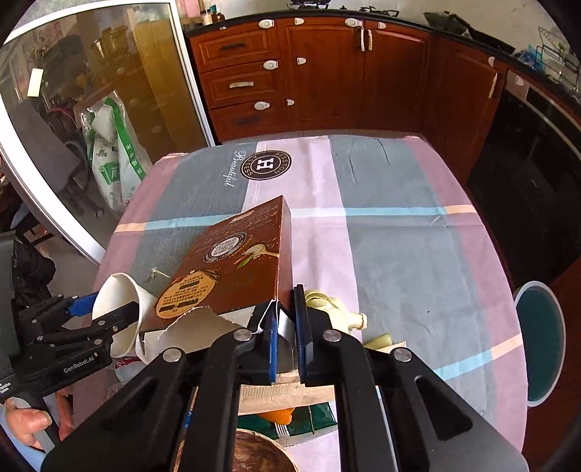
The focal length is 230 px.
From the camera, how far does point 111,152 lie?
2.282 feet

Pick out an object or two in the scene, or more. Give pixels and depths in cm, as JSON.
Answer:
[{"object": "brown box", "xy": [229, 266], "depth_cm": 15.3}]

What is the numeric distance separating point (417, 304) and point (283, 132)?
1.185 metres

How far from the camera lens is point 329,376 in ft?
0.214

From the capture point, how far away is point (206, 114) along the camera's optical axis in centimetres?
104.9

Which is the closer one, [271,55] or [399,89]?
[271,55]

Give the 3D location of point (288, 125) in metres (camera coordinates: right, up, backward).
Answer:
(-0.007, 0.605, -1.145)

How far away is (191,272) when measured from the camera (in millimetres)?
169

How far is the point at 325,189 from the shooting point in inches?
12.24

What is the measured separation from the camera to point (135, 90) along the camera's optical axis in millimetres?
568

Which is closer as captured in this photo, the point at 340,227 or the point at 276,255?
the point at 276,255

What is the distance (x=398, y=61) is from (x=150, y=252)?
1.283 meters

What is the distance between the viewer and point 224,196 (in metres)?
0.318

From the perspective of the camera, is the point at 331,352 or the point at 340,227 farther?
the point at 340,227

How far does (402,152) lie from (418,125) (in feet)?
3.496

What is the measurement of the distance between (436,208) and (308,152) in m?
0.222

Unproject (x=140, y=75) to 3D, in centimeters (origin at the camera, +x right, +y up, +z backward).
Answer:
(-53.5, 57.8, -53.1)

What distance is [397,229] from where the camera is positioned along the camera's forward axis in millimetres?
261
